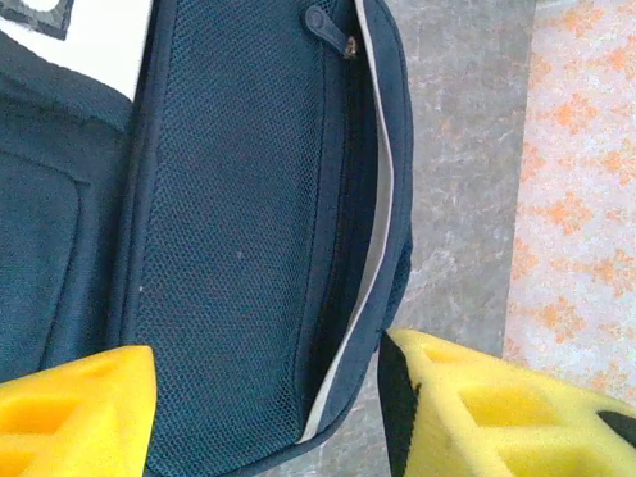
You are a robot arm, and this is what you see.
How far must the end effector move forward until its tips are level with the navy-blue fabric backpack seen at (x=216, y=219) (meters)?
around 0.10 meters

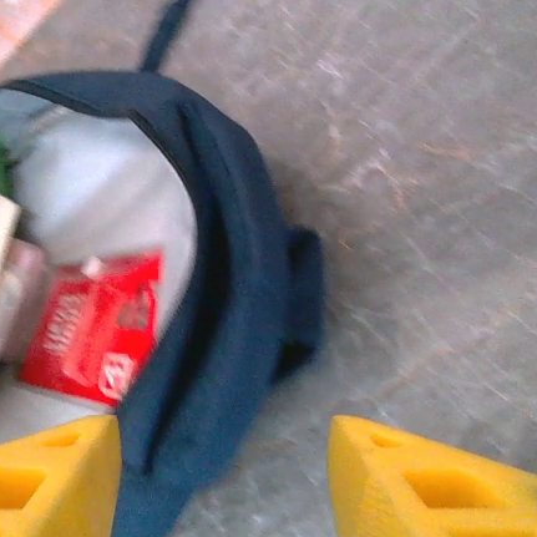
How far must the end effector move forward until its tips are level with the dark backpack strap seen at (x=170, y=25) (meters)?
around 0.34 meters

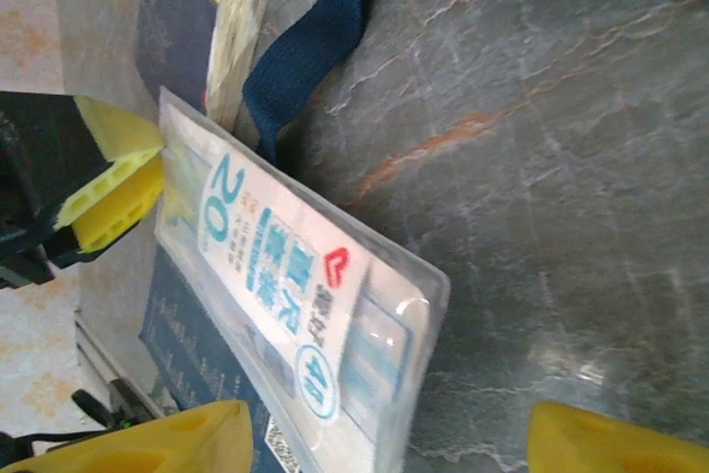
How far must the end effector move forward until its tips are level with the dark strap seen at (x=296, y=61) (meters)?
around 0.09 meters

